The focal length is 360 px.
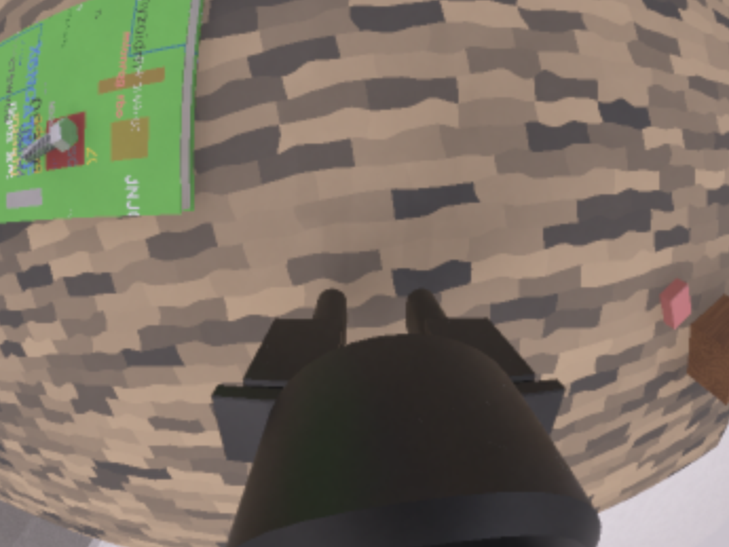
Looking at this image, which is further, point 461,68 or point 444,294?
point 444,294

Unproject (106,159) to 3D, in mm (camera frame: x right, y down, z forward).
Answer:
(-127, -57, 138)

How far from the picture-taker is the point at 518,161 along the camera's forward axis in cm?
16.2

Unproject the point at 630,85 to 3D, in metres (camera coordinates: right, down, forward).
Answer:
(0.160, -0.110, 0.149)

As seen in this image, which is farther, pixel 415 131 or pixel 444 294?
pixel 444 294

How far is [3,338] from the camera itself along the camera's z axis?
181mm

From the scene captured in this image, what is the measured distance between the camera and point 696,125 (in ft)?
0.51

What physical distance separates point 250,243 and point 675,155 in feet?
0.88

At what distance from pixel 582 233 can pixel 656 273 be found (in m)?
0.08

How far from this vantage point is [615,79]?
5.83 inches

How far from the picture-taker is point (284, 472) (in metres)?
0.04

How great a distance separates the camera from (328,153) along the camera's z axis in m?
0.16

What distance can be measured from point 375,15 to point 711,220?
26.8 cm

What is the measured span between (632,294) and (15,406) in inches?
20.28

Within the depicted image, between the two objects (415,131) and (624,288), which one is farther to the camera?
(624,288)

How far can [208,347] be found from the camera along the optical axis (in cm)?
18.5

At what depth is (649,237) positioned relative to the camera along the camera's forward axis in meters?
0.17
